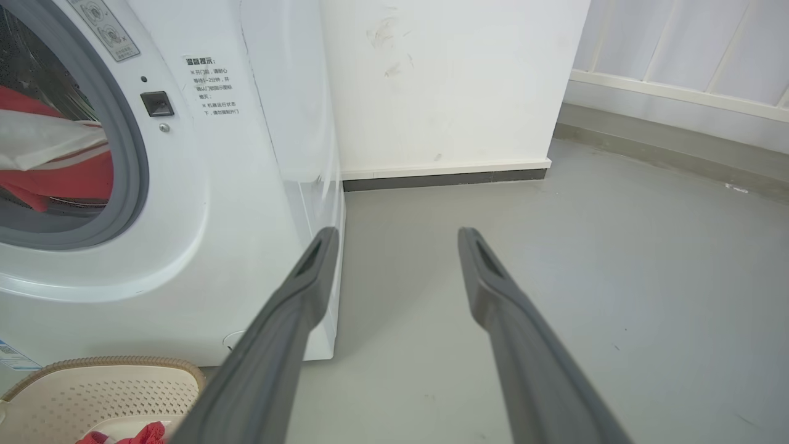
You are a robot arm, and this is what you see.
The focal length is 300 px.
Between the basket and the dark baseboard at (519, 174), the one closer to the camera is the basket.
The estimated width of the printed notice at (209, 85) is 4 cm.
